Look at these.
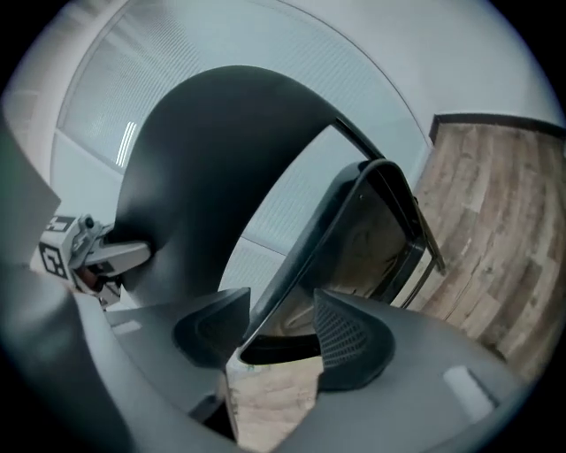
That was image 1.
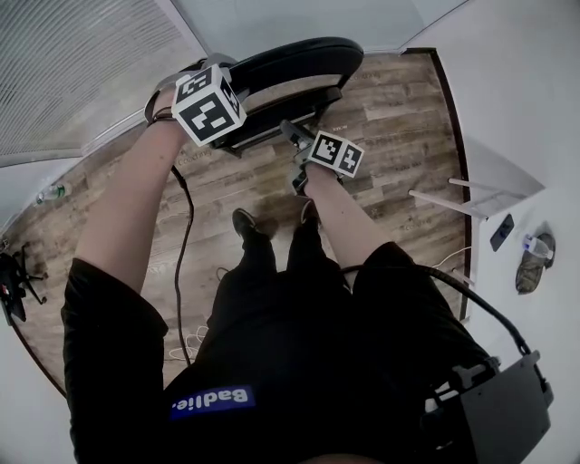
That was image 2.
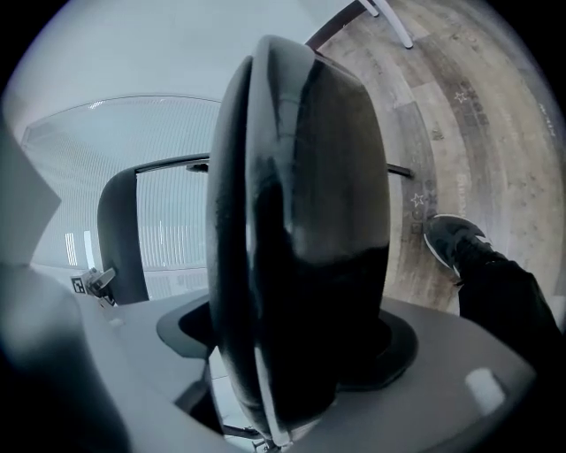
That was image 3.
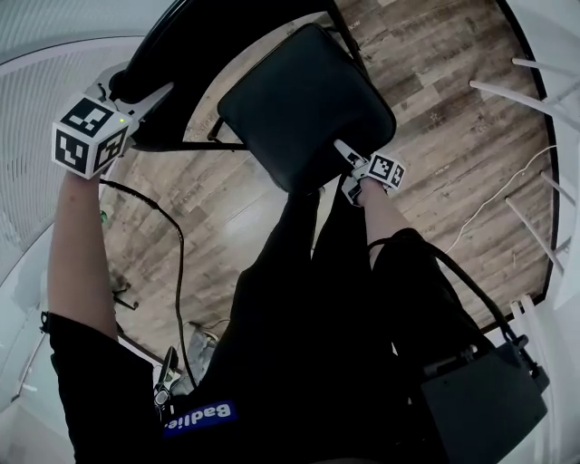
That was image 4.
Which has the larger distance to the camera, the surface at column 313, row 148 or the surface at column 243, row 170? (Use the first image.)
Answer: The surface at column 313, row 148 sits farther back.
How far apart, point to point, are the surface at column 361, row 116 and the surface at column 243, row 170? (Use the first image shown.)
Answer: Close to 694mm.
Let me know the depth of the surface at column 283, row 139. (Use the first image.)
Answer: Around 140mm.
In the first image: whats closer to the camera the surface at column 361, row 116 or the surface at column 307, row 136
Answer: The closer one is the surface at column 307, row 136.
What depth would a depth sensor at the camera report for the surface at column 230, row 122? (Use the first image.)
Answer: Roughly 120mm from the viewpoint.
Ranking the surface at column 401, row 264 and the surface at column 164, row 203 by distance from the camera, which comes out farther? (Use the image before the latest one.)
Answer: That would be the surface at column 164, row 203.
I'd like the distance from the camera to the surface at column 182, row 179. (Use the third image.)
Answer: The surface at column 182, row 179 sits about 644mm away.
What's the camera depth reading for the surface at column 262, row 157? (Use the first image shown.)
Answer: Approximately 141mm.
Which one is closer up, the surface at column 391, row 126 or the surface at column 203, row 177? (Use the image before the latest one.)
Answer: The surface at column 391, row 126 is closer to the camera.
